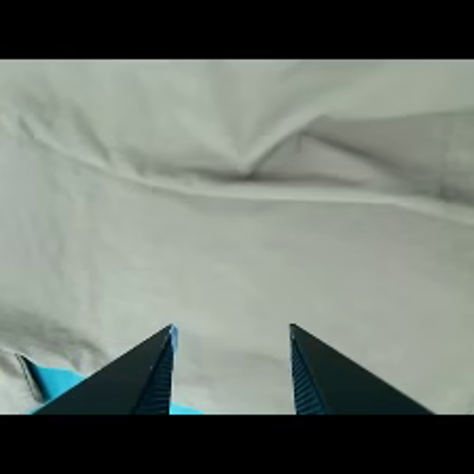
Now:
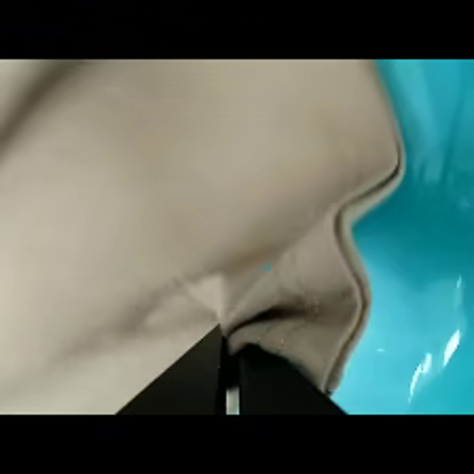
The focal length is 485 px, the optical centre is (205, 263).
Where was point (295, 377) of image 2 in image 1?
on the gripper
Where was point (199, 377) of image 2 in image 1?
on the gripper
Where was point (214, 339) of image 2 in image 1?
on the gripper
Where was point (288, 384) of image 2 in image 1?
on the gripper
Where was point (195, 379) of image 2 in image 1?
on the gripper
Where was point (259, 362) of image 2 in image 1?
on the gripper
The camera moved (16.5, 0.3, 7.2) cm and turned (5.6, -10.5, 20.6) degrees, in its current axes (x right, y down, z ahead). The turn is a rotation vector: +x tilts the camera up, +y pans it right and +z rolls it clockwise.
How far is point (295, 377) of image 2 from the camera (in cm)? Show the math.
Same point in image 1: it moves with the camera, so can't triangulate
Estimated depth: about 12.3 cm
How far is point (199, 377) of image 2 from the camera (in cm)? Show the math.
Same point in image 1: it moves with the camera, so can't triangulate
Estimated depth: about 12.2 cm
